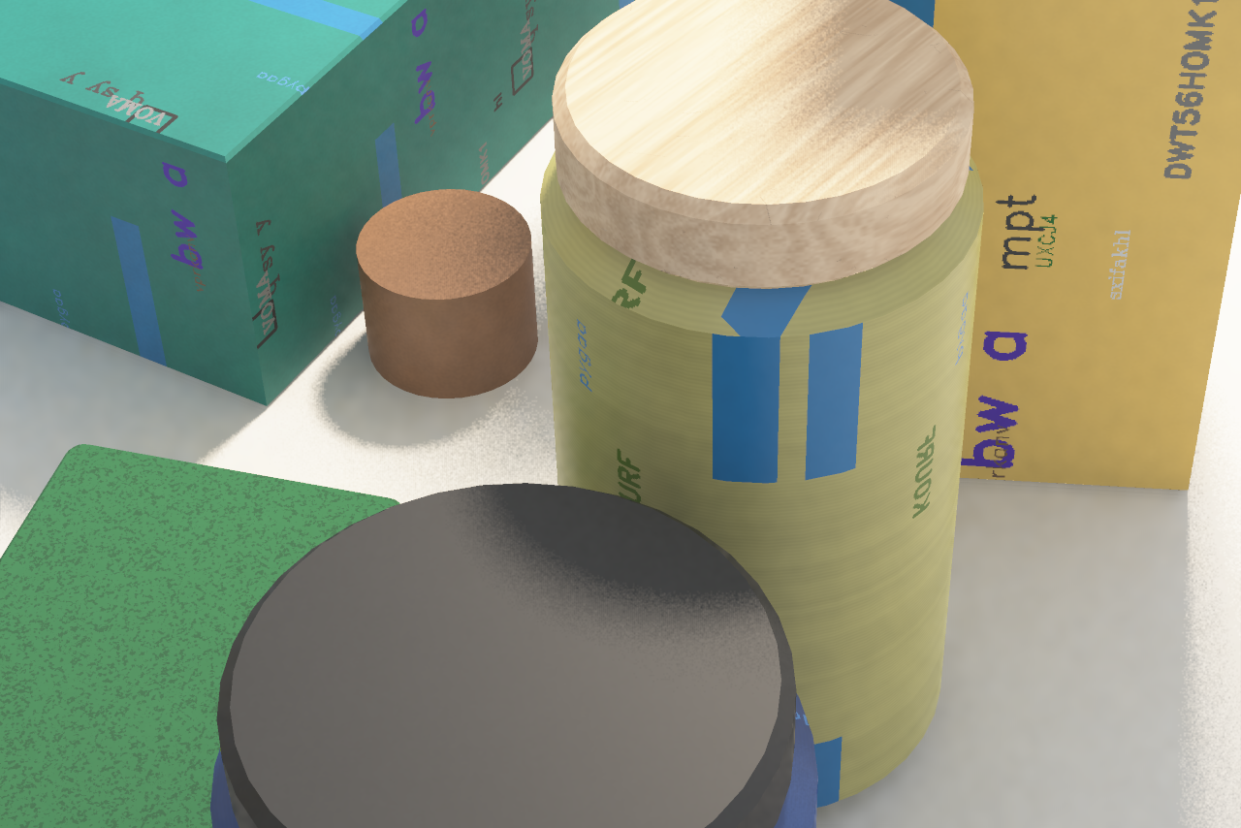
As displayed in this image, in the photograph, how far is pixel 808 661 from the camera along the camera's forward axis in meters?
0.399

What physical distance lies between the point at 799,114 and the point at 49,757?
166 mm

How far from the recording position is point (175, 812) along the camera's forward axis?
405mm

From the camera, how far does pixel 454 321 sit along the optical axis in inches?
19.63

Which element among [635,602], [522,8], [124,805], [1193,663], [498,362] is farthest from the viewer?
[522,8]

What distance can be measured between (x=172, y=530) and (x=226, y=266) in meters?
0.062

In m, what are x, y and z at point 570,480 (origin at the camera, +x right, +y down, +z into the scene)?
(-0.008, 0.011, 0.398)

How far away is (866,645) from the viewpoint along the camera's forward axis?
1.318 ft

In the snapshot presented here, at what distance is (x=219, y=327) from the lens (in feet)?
1.649

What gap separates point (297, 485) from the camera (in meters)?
0.460

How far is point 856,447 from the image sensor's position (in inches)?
14.56

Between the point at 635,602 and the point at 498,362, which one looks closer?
the point at 635,602

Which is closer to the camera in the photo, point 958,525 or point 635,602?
point 635,602

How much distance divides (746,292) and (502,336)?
160 millimetres

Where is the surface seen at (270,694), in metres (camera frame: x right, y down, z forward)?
(-0.046, 0.037, 0.330)

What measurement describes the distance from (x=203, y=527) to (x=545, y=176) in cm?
11.2

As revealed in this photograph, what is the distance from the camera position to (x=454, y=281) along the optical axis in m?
0.498
